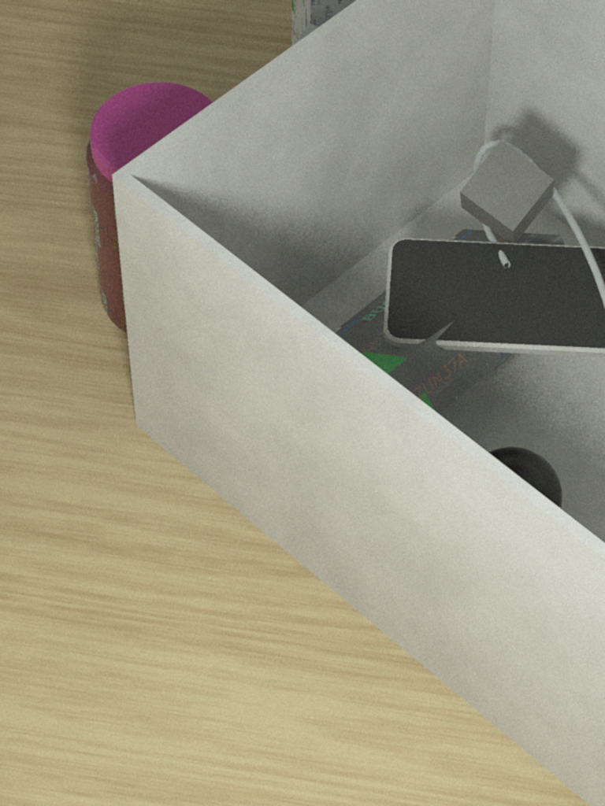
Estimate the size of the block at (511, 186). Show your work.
Actual span: about 4.6 cm
Opposite edges: (484, 223), (529, 162)
Span in the image = sqrt((529 - 484)^2 + (223 - 162)^2) = 76 px
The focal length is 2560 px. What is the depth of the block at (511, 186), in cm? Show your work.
Distance from the camera = focal length * actual span / span in the image = 2560 * 4.6 / 76 = 154.9 cm
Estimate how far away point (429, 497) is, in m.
1.282
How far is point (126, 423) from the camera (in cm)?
150.9
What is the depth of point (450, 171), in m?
1.598
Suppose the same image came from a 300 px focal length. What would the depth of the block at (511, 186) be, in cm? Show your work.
Distance from the camera = focal length * actual span / span in the image = 300 * 4.6 / 76 = 18.2 cm
